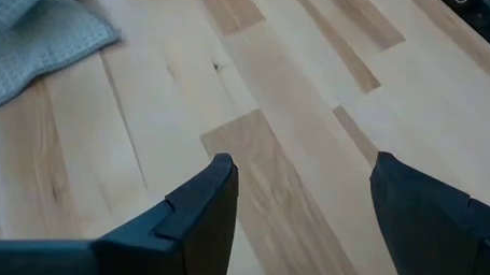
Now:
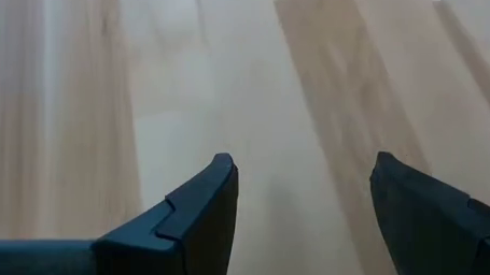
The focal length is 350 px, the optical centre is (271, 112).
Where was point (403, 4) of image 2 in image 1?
[308, 116]
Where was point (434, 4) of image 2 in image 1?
[333, 111]
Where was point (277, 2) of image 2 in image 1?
[202, 137]
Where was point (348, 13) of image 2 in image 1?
[264, 134]
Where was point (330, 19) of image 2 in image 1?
[249, 144]
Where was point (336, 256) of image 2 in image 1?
out of view
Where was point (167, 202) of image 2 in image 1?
on the gripper
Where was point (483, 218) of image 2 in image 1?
on the gripper
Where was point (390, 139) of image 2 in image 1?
[315, 244]
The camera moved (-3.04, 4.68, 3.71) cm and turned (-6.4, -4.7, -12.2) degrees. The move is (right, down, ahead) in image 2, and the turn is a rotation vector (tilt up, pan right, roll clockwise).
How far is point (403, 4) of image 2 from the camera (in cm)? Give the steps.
Same point in image 1: (308, 116)
Lens distortion: small
Without the rotation = (308, 116) rotated by (6.4, 4.7, 12.2) degrees = (340, 88)
Shift in y = 88 - 4 = 84 px
Pixels from centre = 88 - 112 = -24 px
Depth = (focal length × move down - pixels from centre × move ahead) / shift = (350 × 4.68 - (-24) × 3.71) / 84 = (1638 - (-89.04)) / 84 = 1727.04 / 84 = 20.6 cm
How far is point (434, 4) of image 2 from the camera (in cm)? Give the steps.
Same point in image 1: (333, 111)
Lens distortion: small
Without the rotation = (333, 111) rotated by (6.4, 4.7, 12.2) degrees = (366, 88)
Shift in y = 88 - 4 = 84 px
Pixels from centre = 88 - 112 = -24 px
Depth = (focal length × move down - pixels from centre × move ahead) / shift = (350 × 4.68 - (-24) × 3.71) / 84 = (1638 - (-89.04)) / 84 = 1727.04 / 84 = 20.6 cm
